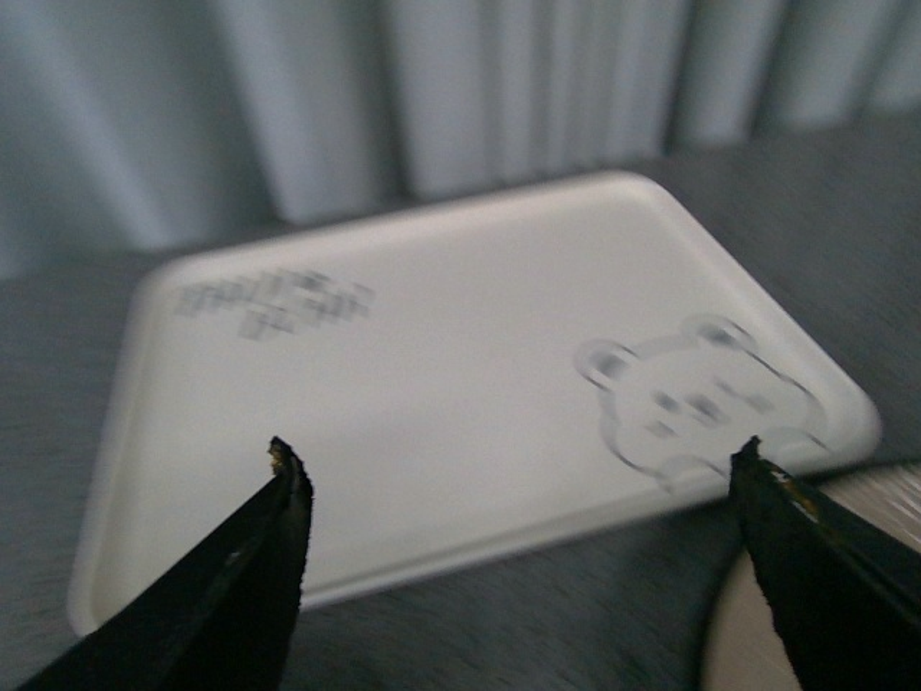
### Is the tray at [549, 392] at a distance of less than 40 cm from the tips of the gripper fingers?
Yes.

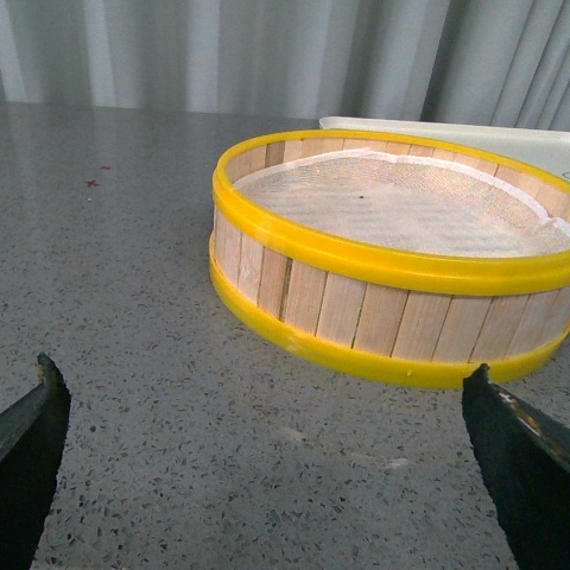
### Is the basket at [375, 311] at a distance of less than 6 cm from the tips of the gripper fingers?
No.

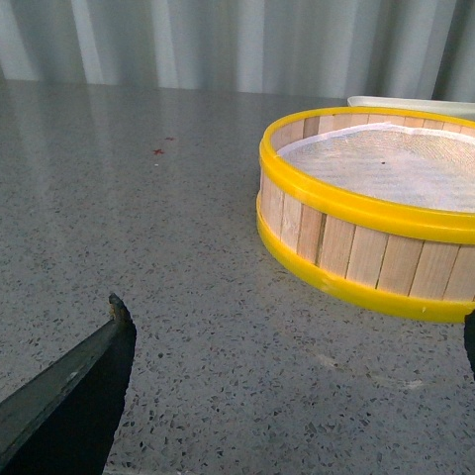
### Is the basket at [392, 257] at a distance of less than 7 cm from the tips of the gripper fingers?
No.

